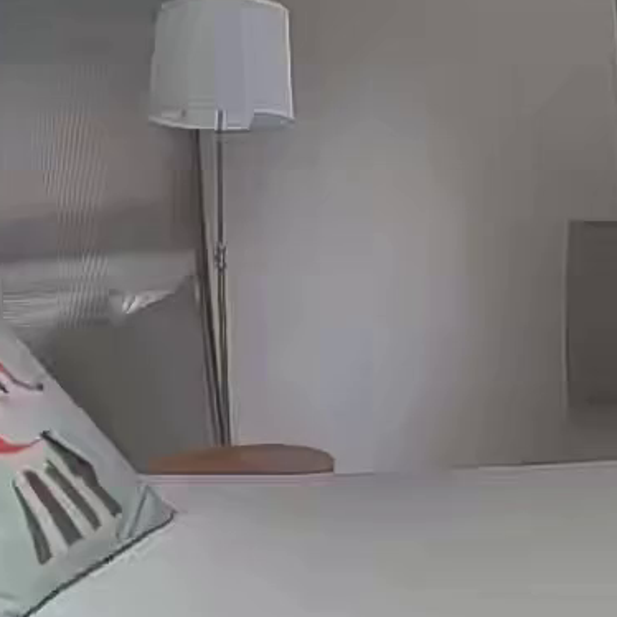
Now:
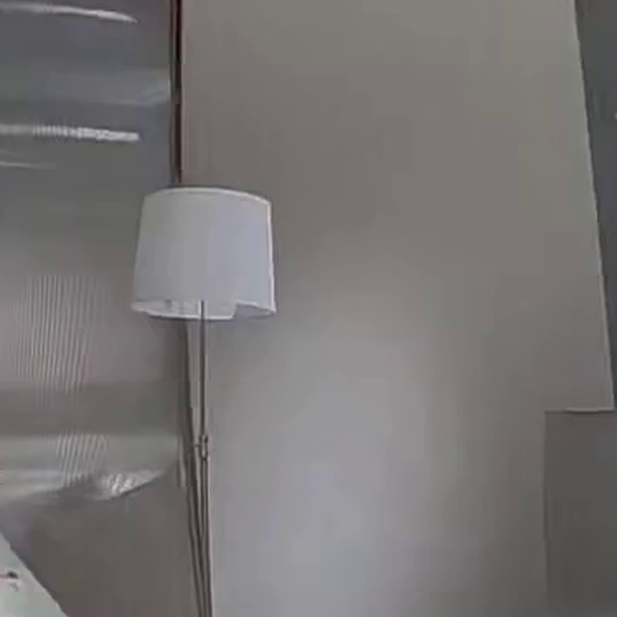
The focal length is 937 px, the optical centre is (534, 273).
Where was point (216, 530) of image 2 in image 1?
[233, 340]
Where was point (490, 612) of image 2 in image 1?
[510, 418]
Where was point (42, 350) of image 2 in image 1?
[57, 165]
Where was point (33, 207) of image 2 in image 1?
[46, 20]
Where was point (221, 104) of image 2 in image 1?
out of view
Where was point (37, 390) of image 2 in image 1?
[53, 205]
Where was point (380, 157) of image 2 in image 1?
out of view
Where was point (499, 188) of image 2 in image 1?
out of view
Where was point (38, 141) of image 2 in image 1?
out of view
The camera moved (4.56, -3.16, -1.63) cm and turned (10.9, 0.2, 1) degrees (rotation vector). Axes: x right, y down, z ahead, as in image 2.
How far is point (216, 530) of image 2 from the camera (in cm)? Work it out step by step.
Match in image 1: (233, 340)
Lens distortion: too large to triangulate
Estimated depth: about 279.8 cm
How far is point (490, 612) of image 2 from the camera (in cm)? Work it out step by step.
Match in image 1: (510, 418)
Lens distortion: too large to triangulate
Estimated depth: about 279.1 cm
